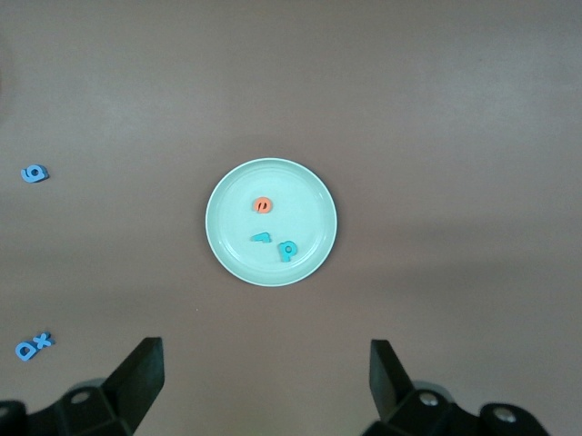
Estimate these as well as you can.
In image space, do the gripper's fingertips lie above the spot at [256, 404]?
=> Yes.
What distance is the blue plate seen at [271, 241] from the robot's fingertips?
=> About 39.7cm straight-line.
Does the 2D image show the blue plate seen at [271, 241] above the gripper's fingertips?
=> Yes.
